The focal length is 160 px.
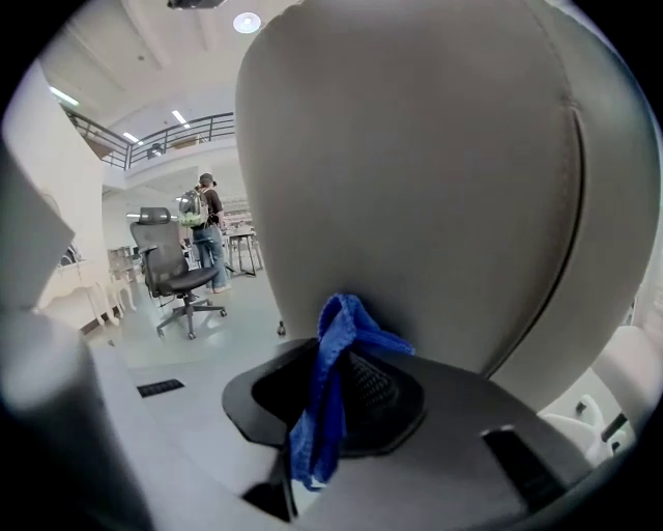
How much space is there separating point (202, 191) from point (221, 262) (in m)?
1.003

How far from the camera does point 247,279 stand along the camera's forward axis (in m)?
2.425

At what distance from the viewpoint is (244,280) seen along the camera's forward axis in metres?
2.402

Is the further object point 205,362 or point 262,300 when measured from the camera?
point 262,300

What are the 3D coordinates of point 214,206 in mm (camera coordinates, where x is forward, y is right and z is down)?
(1672, -1486, -714)

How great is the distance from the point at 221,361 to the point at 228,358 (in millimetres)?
53

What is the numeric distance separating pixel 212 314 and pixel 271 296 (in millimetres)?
694

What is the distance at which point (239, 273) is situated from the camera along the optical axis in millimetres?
2764

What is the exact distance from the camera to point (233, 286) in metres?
2.118

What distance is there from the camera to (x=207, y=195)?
1.606m

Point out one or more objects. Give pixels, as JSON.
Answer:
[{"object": "blue cloth", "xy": [316, 425]}]

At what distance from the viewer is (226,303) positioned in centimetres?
160.4

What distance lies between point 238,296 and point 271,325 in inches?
35.24

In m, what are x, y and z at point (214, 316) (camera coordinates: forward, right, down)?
(1.309, -1.161, 0.540)

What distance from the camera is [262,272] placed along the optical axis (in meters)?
2.850

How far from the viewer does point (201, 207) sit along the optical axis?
5.142 feet
